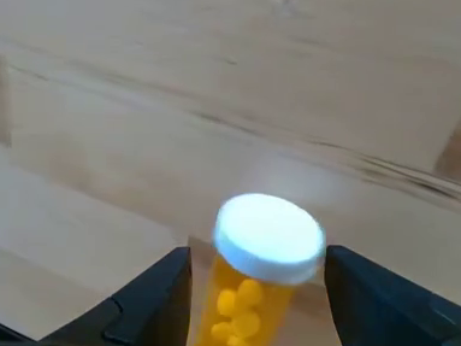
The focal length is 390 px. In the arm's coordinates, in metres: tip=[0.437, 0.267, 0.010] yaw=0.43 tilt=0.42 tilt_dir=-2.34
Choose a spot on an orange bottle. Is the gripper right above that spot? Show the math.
Orange bottle: at (270, 235)
Where the gripper would land: (265, 261)
Gap right in the image ≈ 0.004 m
Gap up in the image ≈ 0.015 m
Image right, in the arm's axes = (cos(yaw), sin(yaw)) = (cos(0.43), sin(0.43)) = (0.909, 0.417)
Image up, in the arm's axes = (-sin(yaw), cos(yaw)) = (-0.417, 0.909)
Move = gap right · image right + gap up · image up = 0.004 · (0.909, 0.417) + 0.015 · (-0.417, 0.909) = (-0.003, 0.015) m
Goal = tip + move = (0.437, 0.267) + (-0.003, 0.015) = (0.434, 0.282) m
Distance to move = √((-0.003)² + 0.015²) = 0.015 m
Lined up (within 0.02 m)? 0.015 < 0.02, so yes
